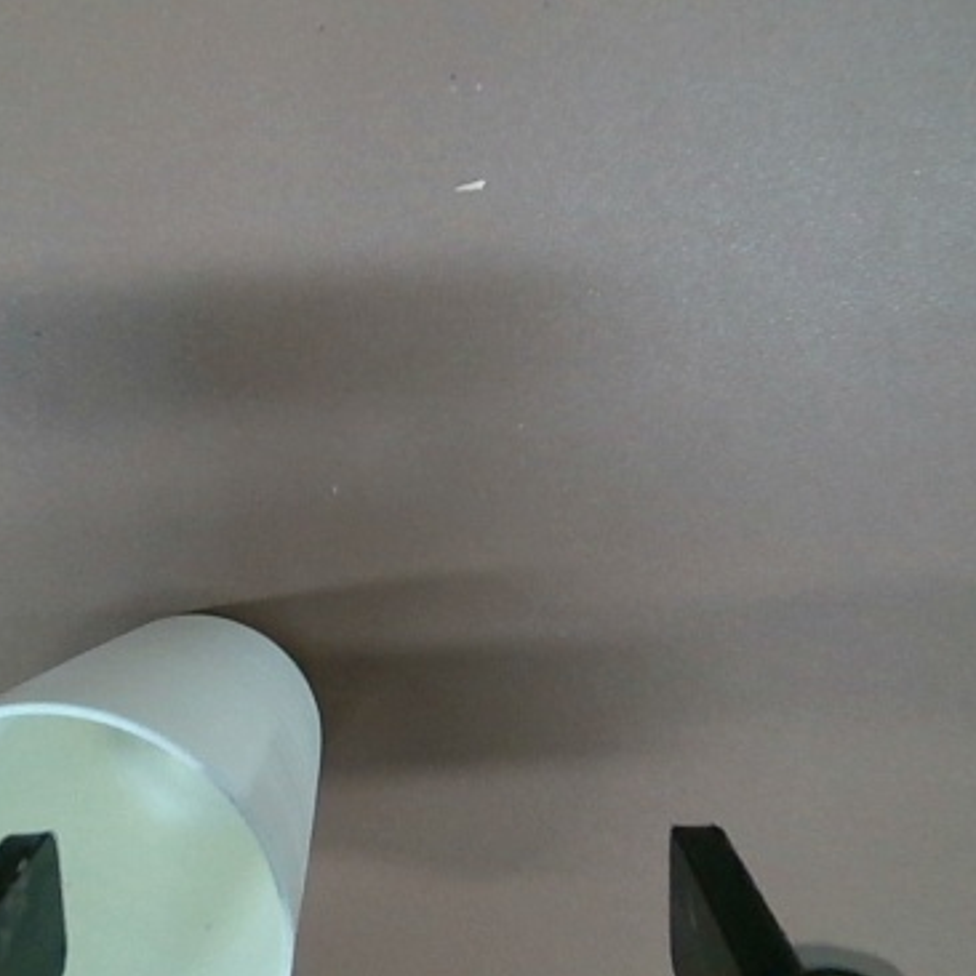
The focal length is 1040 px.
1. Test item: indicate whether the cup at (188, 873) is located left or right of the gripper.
left
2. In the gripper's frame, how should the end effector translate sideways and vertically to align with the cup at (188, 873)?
4.3 cm left and 3.7 cm down.
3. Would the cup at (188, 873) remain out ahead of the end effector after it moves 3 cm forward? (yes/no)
Yes.
